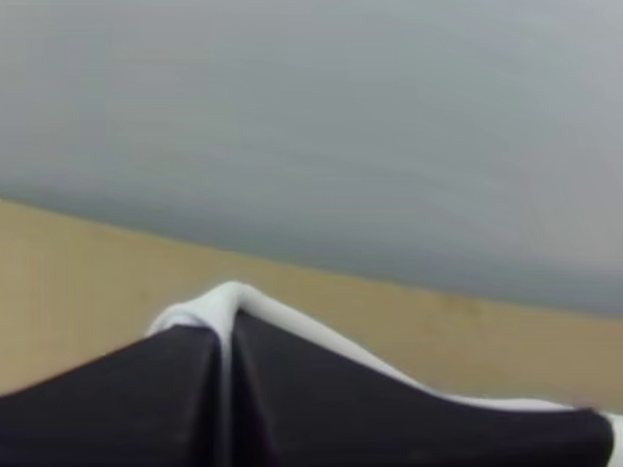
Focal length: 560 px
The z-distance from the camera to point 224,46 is 37.7 cm.
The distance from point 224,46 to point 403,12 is 13.1 cm.
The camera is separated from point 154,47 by 36.9 cm.
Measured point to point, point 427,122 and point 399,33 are 8.3 cm apart.
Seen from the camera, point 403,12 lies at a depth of 37.6 cm.
